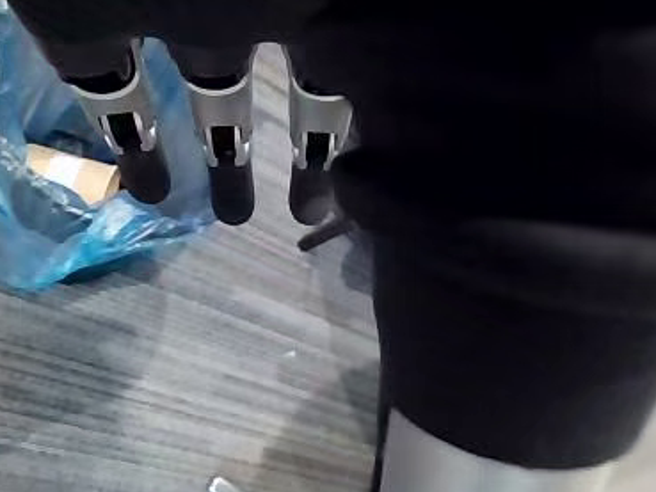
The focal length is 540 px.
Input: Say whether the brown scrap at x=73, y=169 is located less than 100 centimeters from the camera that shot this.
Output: yes
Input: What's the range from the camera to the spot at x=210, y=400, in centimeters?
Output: approximately 66.5 centimeters
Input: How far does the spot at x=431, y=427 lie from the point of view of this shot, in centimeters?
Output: approximately 6.0 centimeters
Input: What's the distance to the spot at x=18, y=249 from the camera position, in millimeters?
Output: approximately 450 millimeters
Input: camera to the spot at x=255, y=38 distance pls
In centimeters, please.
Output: approximately 8.1 centimeters
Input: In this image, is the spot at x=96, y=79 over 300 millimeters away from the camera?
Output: no
